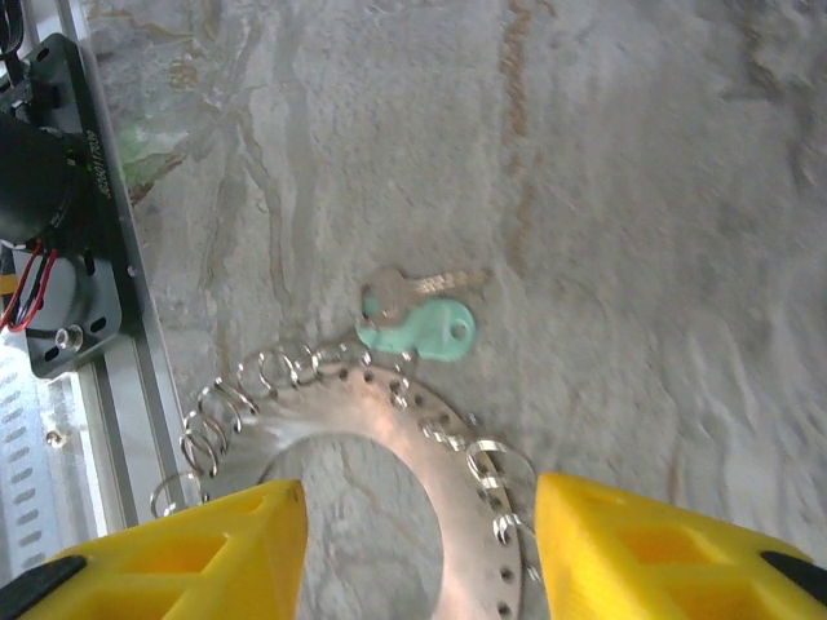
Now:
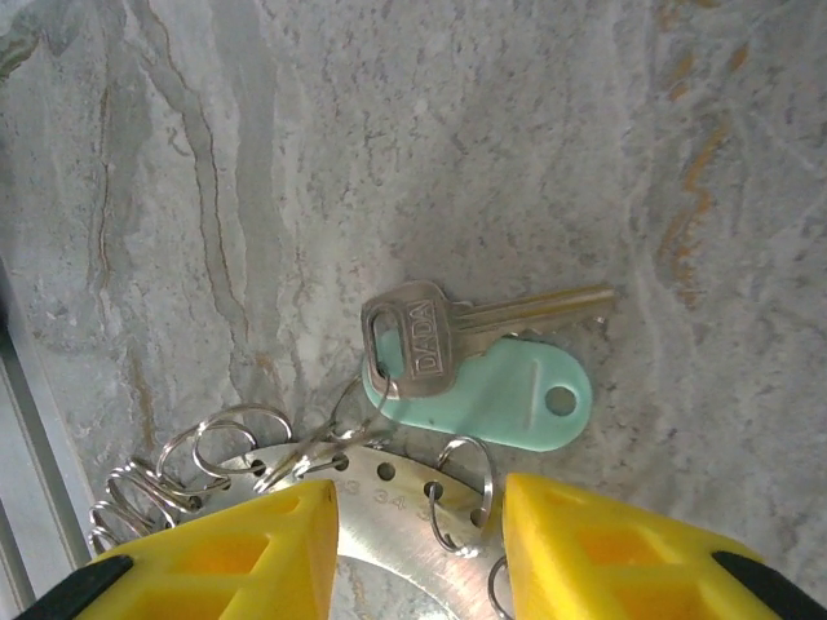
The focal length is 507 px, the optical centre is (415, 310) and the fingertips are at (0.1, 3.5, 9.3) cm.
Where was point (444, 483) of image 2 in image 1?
[400, 381]
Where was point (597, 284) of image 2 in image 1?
[477, 268]
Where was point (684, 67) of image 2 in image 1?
[515, 163]
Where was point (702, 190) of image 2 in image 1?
[525, 219]
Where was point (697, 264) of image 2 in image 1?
[524, 255]
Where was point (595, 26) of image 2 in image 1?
[474, 145]
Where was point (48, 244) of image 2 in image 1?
[176, 266]
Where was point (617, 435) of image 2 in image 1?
[488, 349]
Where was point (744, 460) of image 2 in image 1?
[551, 357]
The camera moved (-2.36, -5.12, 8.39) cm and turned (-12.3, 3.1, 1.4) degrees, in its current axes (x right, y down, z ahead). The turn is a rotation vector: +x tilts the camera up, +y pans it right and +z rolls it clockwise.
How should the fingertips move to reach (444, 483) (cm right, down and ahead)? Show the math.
Same point in image 1: (400, 381)
Lens distortion: small
Corrected for the turn = (400, 381) rotated by (12.3, -3.1, -1.4) degrees = (373, 272)
Parallax in y = 272 - 483 = -211 px
Pixels from centre = 272 - 310 = -38 px
Depth = (focal length * move down - pixels from centre * move ahead) / parallax = (507 * (-5.12) - (-38) * 8.39) / (-211) = (-2595.84 - (-318.82)) / (-211) = -2277.02 / (-211) = 10.8 cm
Right of the camera = (x - centre x) * depth / focal length = (444 - 415) * 10.8 / 507 = 0.6 cm
Down from the camera = (y - centre y) * depth / focal length = (483 - 310) * 10.8 / 507 = 3.7 cm
Offset = (right, down, depth) - fingertips = (0.6, 3.7, 10.8) - (0.1, 3.5, 9.3) = (0.5, 0.2, 1.5) cm
If I closed now, would that point be between the fingertips? maybe
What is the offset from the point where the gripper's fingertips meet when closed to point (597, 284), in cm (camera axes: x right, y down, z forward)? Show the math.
Same point in image 1: (477, 268)
Lens distortion: small
Corrected for the turn = (477, 268) rotated by (12.3, -3.1, -1.4) degrees = (449, 154)
Parallax in x = 449 - 597 = -148 px
Pixels from centre = 449 - 415 = 34 px
Depth = (focal length * move right - pixels from centre * move ahead) / parallax = (507 * (-2.36) - 34 * 8.39) / (-148) = (-1196.52 - 285.26) / (-148) = -1481.78 / (-148) = 10.0 cm
Right of the camera = (x - centre x) * depth / focal length = (597 - 415) * 10.0 / 507 = 3.6 cm
Down from the camera = (y - centre y) * depth / focal length = (284 - 310) * 10.0 / 507 = -0.5 cm
Offset = (right, down, depth) - fingertips = (3.6, -0.5, 10.0) - (0.1, 3.5, 9.3) = (3.5, -4.0, 0.7) cm
If I closed now, would that point be between the fingertips? no
